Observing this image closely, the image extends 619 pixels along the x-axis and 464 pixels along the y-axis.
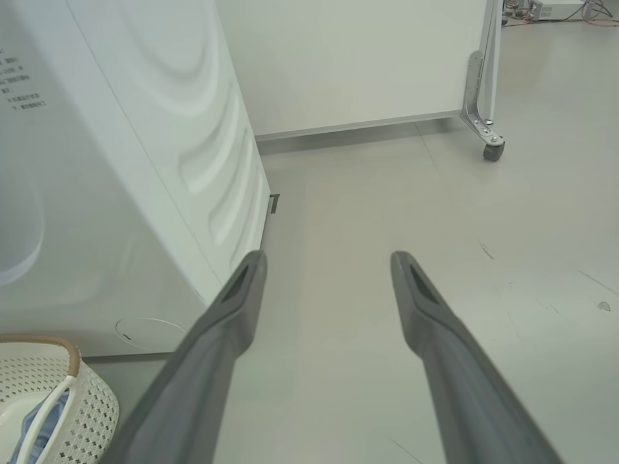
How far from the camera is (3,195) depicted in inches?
13.44

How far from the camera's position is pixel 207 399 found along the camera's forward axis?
64mm

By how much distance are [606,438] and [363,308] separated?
1.244 feet

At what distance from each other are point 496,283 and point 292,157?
772 millimetres

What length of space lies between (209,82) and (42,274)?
1.247ft

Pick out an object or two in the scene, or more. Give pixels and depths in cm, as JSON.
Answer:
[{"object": "white front-loading washer", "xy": [98, 194], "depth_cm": 31.5}, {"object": "plain white partition", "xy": [356, 58], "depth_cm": 92.4}, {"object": "bare grey floor", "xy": [549, 257], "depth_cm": 59.9}, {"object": "caster", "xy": [491, 150], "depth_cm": 87.4}]

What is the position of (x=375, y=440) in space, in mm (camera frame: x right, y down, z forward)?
(90, 289, 413)

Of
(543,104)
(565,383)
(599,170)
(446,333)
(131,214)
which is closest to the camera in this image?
(446,333)

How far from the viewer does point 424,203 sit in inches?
31.56

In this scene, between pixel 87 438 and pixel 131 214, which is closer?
pixel 131 214

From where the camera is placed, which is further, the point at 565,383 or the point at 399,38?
the point at 399,38

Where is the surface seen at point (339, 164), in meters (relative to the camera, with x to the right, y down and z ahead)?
(0.092, -0.213, 1.025)

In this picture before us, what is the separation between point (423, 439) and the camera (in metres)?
0.404

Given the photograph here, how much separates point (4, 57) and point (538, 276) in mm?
762

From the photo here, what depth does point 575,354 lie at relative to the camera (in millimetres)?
450

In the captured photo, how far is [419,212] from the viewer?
0.777 metres

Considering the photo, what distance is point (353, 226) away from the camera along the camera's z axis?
2.551ft

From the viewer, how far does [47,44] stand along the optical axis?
242mm
